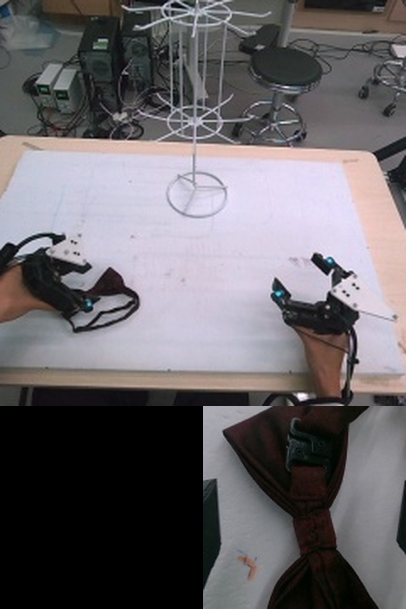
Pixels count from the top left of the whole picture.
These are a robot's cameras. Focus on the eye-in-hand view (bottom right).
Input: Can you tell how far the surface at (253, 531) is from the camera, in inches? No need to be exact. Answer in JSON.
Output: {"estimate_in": 5}
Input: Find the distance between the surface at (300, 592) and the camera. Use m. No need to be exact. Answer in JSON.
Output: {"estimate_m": 0.12}
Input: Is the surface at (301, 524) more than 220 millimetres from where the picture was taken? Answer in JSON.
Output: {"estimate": false}
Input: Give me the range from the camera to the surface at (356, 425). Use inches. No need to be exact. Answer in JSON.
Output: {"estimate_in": 6}
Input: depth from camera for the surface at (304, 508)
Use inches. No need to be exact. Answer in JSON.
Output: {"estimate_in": 5}
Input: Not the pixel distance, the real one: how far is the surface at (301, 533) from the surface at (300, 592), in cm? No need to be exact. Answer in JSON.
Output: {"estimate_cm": 2}
